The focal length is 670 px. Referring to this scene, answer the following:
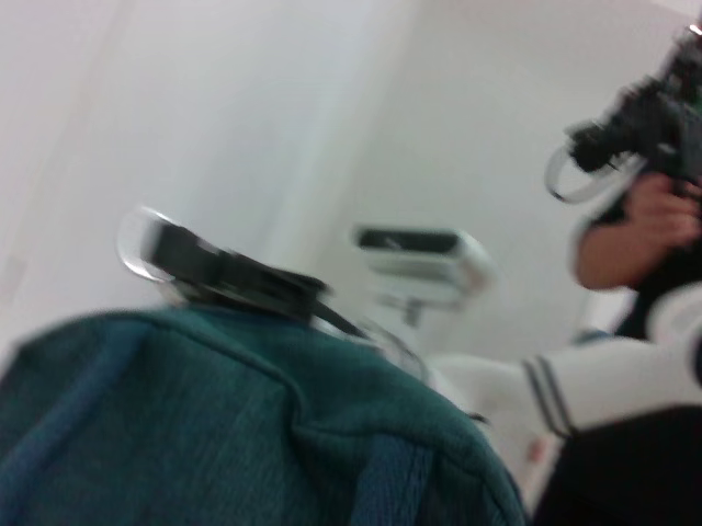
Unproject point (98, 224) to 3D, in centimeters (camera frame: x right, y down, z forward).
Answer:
(-25.1, -4.3, 68.8)

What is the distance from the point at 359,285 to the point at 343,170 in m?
0.262

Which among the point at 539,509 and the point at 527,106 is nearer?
the point at 539,509

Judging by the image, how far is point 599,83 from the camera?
51.91 inches

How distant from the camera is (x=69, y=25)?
1.767 feet

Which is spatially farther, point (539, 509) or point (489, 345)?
point (489, 345)

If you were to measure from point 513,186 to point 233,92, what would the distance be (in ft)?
2.441

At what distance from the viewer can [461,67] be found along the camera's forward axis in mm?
1384

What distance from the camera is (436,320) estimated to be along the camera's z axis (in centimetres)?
143.6

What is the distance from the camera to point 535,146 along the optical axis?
4.497 ft

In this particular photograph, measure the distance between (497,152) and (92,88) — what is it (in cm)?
96.2

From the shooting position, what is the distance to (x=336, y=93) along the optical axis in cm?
116.3

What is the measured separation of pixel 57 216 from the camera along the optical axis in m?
0.625

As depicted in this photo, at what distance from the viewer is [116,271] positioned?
2.494 feet

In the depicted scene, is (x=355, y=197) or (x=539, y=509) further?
(x=355, y=197)

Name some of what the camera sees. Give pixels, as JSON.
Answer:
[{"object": "teal cloth", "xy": [219, 427]}]

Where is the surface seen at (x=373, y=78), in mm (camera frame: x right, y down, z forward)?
(58, -371, 1323)

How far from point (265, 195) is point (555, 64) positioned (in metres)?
0.675
